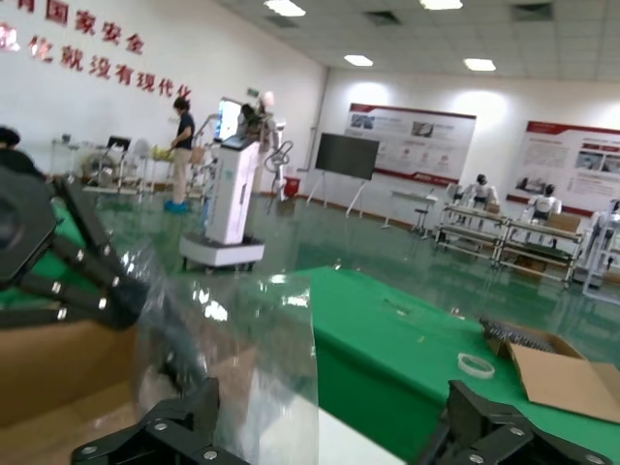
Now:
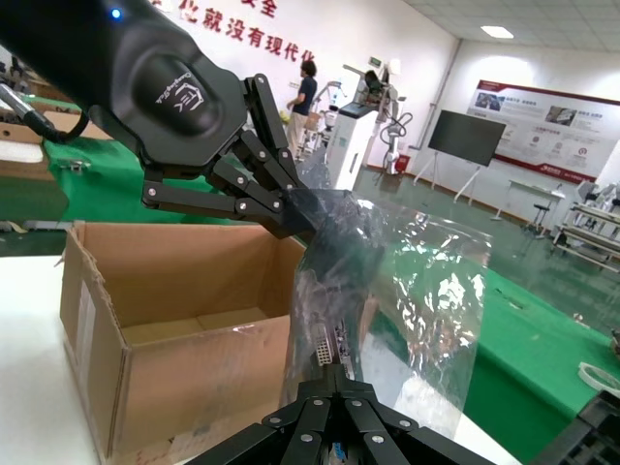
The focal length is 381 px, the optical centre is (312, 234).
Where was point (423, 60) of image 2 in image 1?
[298, 88]
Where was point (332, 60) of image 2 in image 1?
[210, 93]
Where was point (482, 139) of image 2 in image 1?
[362, 156]
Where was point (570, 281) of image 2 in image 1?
[453, 273]
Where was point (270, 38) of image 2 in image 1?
[141, 75]
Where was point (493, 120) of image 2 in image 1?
[368, 138]
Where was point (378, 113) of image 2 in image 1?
[260, 144]
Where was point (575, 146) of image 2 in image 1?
[438, 155]
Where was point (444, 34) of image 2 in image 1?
[313, 64]
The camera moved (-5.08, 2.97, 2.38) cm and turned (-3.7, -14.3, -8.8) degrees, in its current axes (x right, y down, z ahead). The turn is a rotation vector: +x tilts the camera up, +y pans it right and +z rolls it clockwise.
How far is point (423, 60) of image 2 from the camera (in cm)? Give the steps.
In image 1: (298, 88)
Lens distortion: small
Corrected for the turn = (298, 88) rotated by (3.7, 14.3, 8.8) degrees = (421, 61)
Shift in x = 421 - 423 = -2 px, too small to triangulate
Depth ≈ 791.2 cm
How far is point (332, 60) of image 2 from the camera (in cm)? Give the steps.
In image 1: (210, 93)
Lens distortion: small
Corrected for the turn = (210, 93) rotated by (3.7, 14.3, 8.8) degrees = (330, 62)
Shift in x = 330 - 332 = -2 px, too small to triangulate
Depth ≈ 701.2 cm
